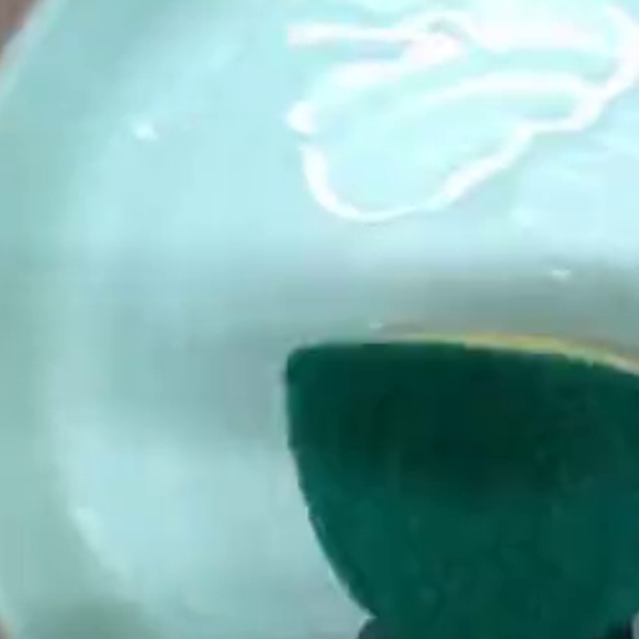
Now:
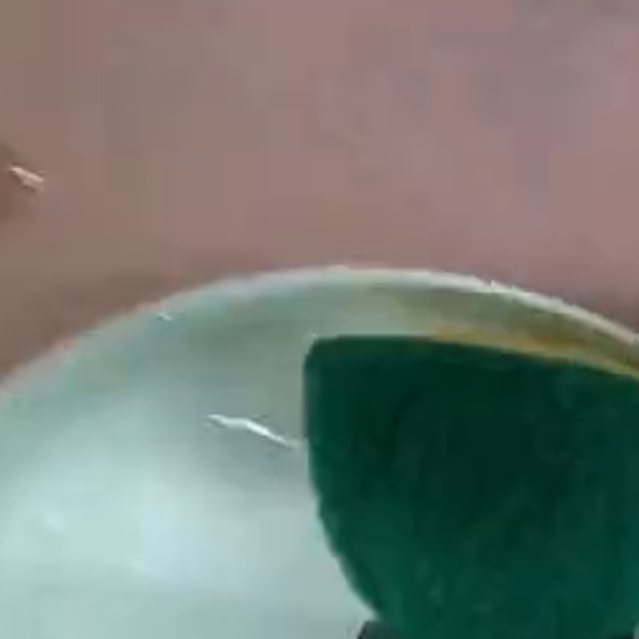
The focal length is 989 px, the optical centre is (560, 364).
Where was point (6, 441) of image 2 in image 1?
[103, 24]
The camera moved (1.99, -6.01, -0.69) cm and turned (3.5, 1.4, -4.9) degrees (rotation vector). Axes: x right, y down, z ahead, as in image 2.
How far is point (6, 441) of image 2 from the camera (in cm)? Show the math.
In image 1: (103, 24)
Lens distortion: small
Without the rotation = (103, 24) rotated by (-3.5, -1.4, 4.9) degrees = (111, 49)
Disparity in y = 49 − 441 = -392 px
Pixels from centre = 49 − 364 = -315 px
Depth = (focal length × move down − pixels from centre × move ahead) ÷ disparity = (989 × (-6.01) − (-315) × (-0.69)) ÷ (-392) = (-5943.89 − 217.35) ÷ (-392) = -6161.24 ÷ (-392) = 15.7 cm
